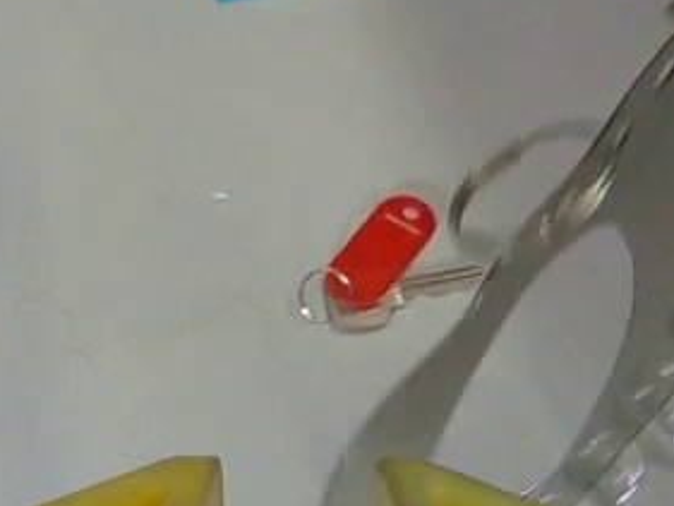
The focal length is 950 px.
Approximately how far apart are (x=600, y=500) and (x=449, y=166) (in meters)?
0.124

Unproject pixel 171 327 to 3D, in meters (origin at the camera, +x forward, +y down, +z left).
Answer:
(0.316, 0.024, 0.055)

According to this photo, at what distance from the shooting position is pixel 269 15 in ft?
1.259

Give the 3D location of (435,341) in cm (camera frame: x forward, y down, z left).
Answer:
(31.2, 2.8, -3.1)

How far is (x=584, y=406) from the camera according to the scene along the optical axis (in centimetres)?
30.0

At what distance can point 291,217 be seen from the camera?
336 millimetres

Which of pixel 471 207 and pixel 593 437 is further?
pixel 471 207

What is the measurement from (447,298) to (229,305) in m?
0.073

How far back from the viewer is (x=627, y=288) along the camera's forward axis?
317 millimetres

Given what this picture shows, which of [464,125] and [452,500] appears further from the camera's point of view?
[464,125]

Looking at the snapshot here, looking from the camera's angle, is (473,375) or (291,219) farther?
(291,219)

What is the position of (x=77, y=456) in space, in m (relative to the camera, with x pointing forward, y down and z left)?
(0.295, 0.063, 0.081)

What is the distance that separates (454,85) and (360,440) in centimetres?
14.4

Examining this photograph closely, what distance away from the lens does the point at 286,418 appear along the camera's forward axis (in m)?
0.301

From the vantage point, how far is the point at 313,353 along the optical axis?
311 millimetres

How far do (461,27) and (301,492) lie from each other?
195mm

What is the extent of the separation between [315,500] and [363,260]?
0.080 m

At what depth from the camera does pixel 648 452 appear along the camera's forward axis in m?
0.293

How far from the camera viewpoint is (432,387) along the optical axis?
0.305m

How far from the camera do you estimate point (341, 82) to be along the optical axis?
36.5 cm

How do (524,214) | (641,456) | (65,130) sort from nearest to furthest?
(641,456) < (524,214) < (65,130)

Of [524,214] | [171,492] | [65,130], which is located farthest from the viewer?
[65,130]
